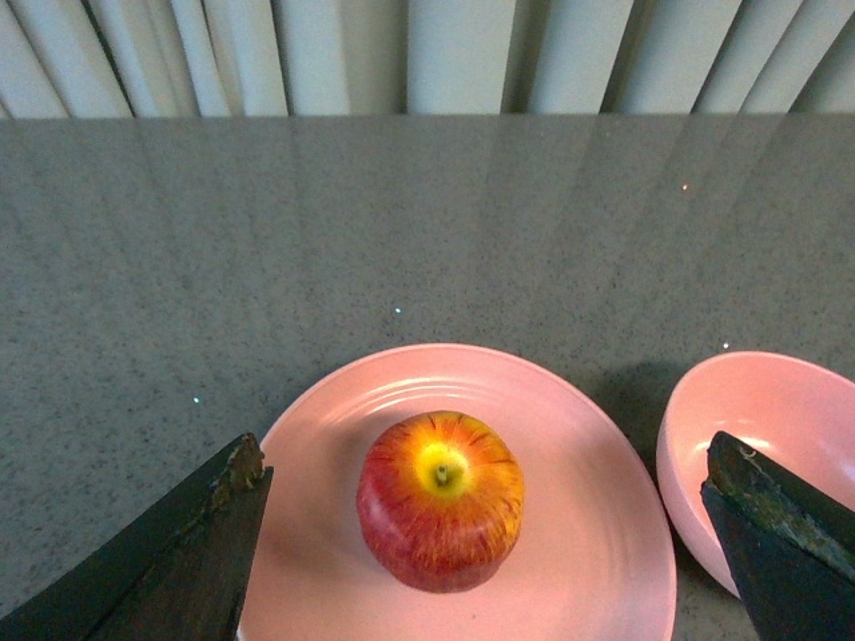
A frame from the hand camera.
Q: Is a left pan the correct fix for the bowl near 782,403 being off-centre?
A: no
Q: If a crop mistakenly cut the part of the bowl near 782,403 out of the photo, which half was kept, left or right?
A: left
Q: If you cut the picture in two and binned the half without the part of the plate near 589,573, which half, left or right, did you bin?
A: left
